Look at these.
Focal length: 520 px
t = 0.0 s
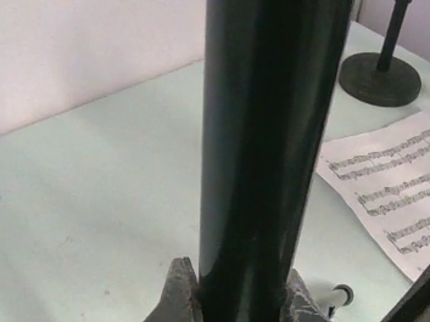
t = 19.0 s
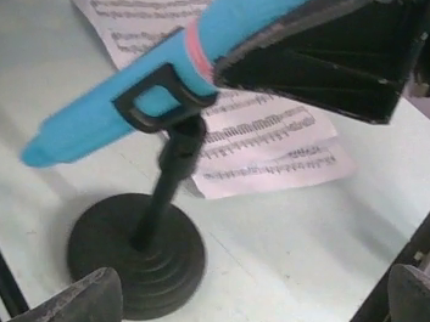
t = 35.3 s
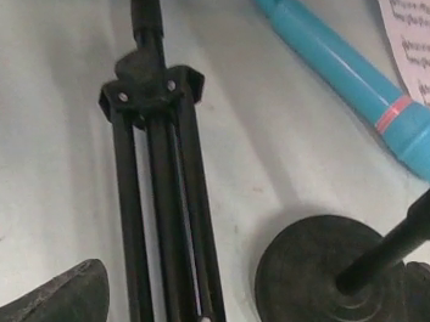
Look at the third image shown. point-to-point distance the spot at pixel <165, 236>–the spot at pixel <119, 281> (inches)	2
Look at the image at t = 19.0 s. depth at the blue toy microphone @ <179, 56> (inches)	10
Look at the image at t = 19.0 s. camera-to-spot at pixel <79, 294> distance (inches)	5
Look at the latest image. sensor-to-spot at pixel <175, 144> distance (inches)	13
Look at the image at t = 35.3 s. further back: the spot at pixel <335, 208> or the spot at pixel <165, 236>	spot at pixel <335, 208>
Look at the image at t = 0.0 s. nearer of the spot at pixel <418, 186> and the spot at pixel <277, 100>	spot at pixel <277, 100>
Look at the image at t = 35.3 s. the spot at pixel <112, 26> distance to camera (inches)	17
